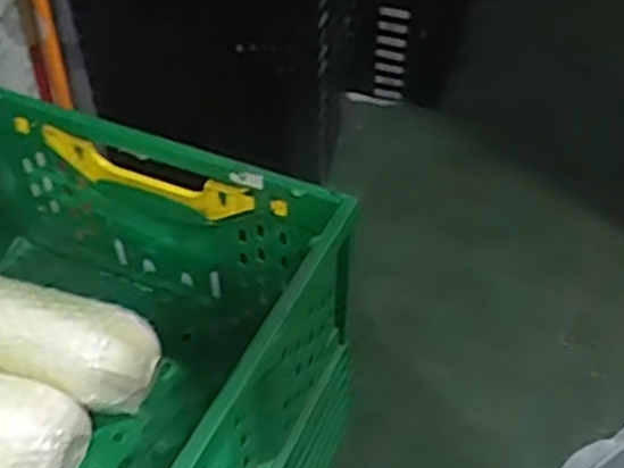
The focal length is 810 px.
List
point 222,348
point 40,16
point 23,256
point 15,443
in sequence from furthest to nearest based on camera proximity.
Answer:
point 40,16 > point 23,256 > point 222,348 > point 15,443

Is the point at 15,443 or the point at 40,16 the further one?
the point at 40,16

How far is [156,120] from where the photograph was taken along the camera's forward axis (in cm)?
157.6

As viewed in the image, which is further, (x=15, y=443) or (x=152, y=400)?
(x=152, y=400)

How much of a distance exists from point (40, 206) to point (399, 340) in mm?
911

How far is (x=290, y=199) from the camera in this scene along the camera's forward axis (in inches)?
26.58

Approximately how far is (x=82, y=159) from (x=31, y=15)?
603 millimetres

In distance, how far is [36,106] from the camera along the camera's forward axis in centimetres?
74.0

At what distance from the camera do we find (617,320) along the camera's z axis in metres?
1.625

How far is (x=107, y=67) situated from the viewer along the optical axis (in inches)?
60.05

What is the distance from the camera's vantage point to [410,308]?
1.655 m

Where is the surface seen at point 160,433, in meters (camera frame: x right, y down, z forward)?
(-0.137, 0.182, 0.733)

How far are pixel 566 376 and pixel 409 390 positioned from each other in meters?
0.335

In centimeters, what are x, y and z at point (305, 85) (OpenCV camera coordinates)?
(-1.1, -27.7, 154.4)

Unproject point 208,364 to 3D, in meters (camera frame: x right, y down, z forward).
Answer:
(-0.100, 0.127, 0.785)

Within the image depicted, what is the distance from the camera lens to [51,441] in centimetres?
64.2

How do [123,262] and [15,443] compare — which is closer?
[15,443]

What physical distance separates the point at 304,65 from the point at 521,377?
0.750 metres

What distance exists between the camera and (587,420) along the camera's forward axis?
157.8cm

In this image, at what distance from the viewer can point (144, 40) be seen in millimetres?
1455

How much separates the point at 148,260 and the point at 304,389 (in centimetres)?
25.1

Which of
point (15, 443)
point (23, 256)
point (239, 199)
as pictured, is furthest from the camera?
point (23, 256)

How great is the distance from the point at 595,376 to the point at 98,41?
3.786 ft
